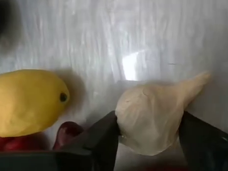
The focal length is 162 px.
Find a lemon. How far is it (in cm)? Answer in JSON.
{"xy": [19, 102], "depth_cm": 10.2}
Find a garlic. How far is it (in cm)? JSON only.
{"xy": [149, 118], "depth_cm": 8.9}
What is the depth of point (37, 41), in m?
0.142
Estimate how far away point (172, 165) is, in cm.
12.9
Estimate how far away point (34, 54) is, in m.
0.145
